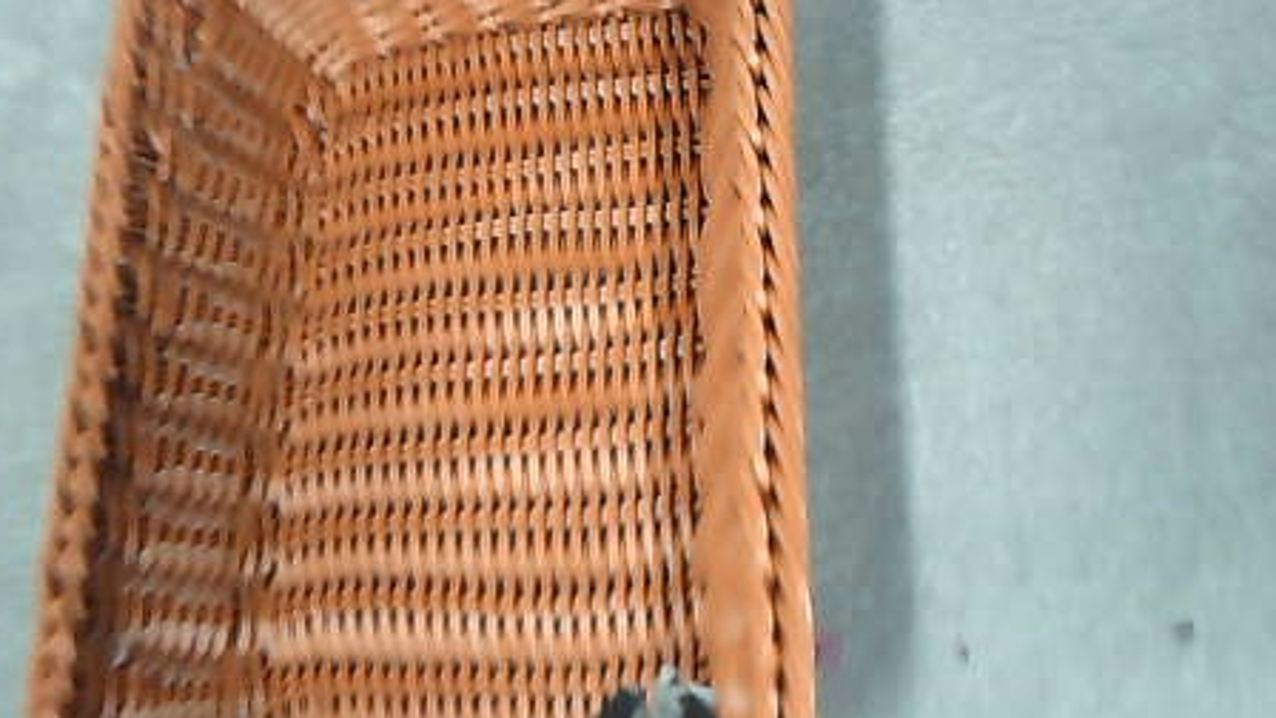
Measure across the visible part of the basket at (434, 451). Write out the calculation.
Real size ≈ 18.9 cm
Edges: (68, 379), (797, 354)
Size in pixels = sqrt((797 - 68)^2 + (379 - 354)^2) = 729 px
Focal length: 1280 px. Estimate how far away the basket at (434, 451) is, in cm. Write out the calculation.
Distance from the camera = focal length * real size / size in pixels = 1280 * 18.9 / 729 = 33.2 cm
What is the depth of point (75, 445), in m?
0.329
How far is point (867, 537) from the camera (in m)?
0.344
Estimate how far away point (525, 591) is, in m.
0.346
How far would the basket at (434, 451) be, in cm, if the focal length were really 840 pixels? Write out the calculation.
Distance from the camera = focal length * real size / size in pixels = 840 * 18.9 / 729 = 21.8 cm
